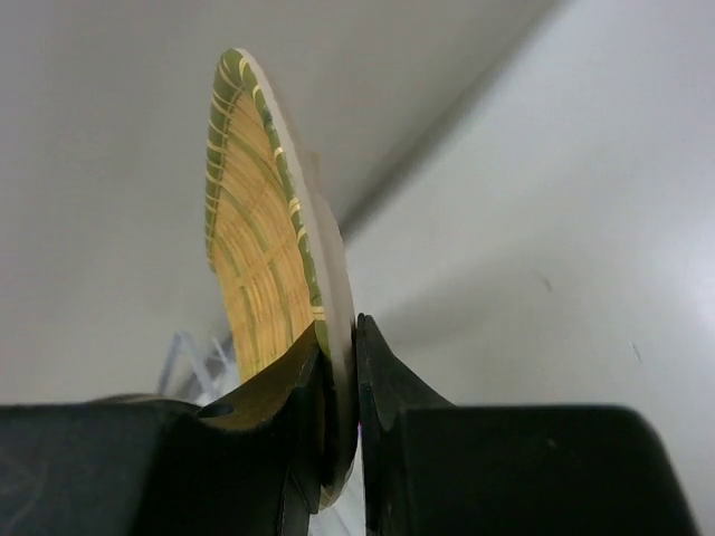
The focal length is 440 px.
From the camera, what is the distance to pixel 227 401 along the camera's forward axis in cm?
8.2

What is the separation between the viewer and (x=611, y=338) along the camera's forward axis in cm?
23.8

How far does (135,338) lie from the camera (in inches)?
24.31

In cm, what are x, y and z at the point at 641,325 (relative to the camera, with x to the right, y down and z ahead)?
(14.7, 2.8, 22.8)

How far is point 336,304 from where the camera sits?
0.373 feet

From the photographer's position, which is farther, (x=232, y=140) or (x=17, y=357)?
(x=17, y=357)

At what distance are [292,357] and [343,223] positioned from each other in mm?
383

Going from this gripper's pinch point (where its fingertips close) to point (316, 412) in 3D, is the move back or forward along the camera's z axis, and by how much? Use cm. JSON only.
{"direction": "back", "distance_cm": 5.0}

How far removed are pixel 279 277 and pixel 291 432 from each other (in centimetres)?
12.9

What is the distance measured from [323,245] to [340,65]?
0.903 feet

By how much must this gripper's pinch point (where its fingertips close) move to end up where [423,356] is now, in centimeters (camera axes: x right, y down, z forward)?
(5.5, 4.7, 19.5)

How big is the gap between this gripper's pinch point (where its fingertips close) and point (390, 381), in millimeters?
59

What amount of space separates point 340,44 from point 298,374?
11.91 inches

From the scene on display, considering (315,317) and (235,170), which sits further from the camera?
(235,170)

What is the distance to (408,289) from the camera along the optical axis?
1.224 ft

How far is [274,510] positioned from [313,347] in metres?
0.052

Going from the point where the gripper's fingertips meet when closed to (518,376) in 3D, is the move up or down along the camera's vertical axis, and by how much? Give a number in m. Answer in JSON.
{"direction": "down", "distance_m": 0.047}

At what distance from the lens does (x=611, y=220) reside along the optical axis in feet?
0.823

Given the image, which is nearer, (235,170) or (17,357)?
(235,170)

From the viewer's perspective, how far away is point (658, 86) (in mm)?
245

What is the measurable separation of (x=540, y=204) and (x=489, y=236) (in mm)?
42

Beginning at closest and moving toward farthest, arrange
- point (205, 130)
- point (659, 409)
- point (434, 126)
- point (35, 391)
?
point (659, 409)
point (205, 130)
point (434, 126)
point (35, 391)

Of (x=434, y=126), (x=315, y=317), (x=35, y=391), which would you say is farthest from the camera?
(x=35, y=391)

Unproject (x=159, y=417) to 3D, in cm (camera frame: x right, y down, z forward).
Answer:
(-1.6, 1.2, 3.5)

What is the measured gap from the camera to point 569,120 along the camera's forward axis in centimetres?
28.5

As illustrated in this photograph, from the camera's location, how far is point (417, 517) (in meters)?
0.032

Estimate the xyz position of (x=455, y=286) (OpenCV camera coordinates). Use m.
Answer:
(0.072, 0.011, 0.333)
